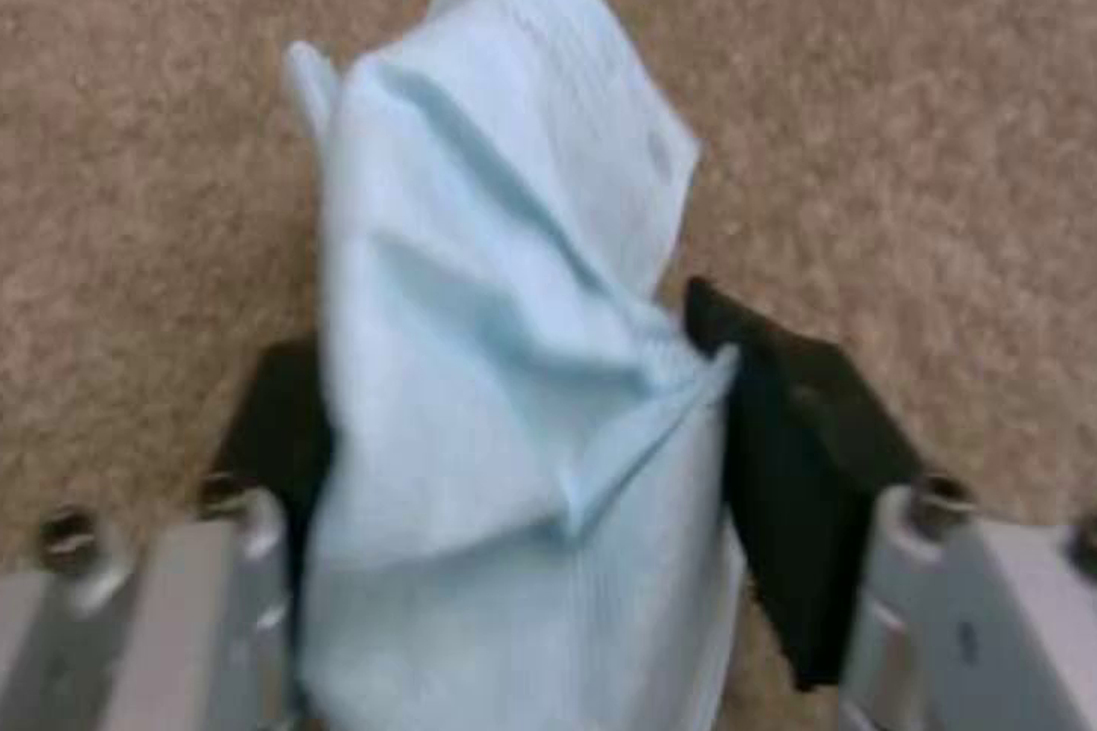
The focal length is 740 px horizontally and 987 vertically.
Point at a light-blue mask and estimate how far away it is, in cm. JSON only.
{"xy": [515, 404], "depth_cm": 11.2}
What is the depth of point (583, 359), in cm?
11.3
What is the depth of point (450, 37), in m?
0.122
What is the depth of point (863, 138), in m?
0.174
